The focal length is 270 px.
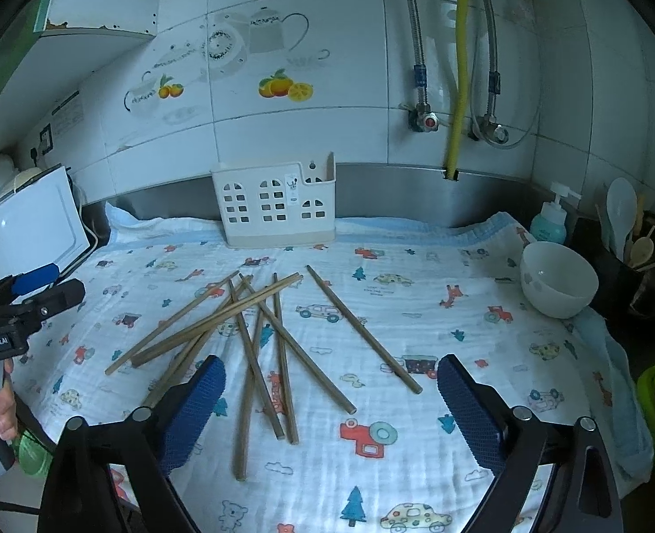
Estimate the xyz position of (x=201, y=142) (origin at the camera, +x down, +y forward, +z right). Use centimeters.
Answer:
(-25.4, 46.8, -25.3)

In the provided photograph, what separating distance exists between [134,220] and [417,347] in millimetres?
635

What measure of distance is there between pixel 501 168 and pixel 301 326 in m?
0.490

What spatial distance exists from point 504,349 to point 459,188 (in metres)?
0.328

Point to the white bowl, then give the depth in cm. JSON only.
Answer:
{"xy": [557, 280], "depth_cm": 29.2}

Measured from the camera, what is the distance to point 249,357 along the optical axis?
0.832 feet

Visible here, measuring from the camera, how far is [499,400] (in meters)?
0.066

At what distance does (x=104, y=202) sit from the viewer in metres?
0.527

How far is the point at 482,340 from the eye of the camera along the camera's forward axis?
0.842ft

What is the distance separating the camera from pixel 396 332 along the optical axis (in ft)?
0.918

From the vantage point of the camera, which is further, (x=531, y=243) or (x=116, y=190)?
(x=116, y=190)

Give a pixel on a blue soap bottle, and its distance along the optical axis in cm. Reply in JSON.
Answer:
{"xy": [549, 222], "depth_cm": 32.1}

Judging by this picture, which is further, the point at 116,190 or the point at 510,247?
the point at 116,190

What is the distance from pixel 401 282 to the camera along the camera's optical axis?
13.83 inches

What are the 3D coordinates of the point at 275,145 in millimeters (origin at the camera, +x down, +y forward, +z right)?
(-228, 473, -98)

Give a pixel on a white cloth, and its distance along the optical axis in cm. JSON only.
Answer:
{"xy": [418, 468], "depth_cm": 15.5}

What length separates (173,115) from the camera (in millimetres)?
432

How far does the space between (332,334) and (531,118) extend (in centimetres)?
56.3

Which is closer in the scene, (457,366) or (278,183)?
(457,366)

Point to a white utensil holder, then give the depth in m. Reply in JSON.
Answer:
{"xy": [277, 211], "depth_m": 0.413}

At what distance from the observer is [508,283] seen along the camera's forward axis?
0.329 metres
